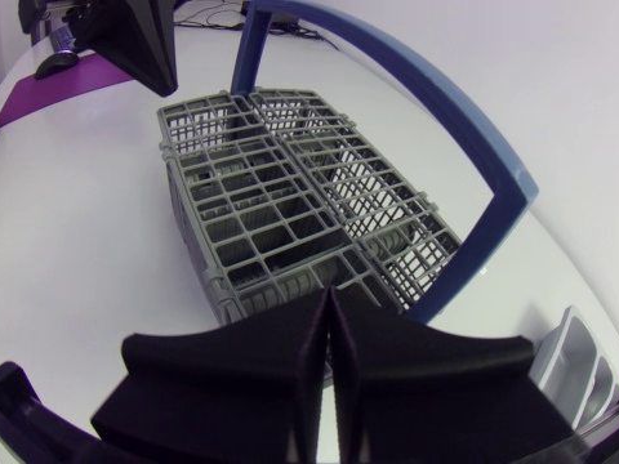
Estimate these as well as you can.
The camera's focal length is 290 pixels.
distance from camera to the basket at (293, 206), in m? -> 0.177 m
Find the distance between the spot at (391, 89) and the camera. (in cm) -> 63.5 cm
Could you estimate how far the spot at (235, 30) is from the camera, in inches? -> 27.5 in
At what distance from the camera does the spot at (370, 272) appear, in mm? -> 145 mm
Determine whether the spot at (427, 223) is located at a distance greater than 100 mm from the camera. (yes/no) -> Yes
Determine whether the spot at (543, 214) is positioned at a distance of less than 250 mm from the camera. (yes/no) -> No
